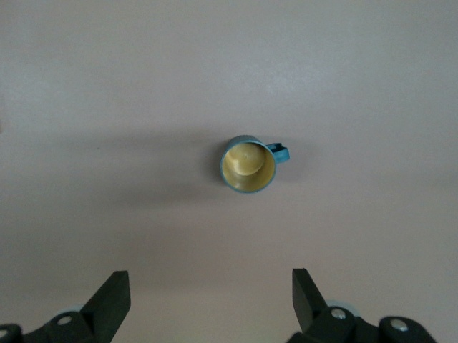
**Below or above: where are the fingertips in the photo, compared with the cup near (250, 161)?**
below

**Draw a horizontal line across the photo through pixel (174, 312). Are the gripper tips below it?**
no

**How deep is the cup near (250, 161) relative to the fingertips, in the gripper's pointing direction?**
13 inches

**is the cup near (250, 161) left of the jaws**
no

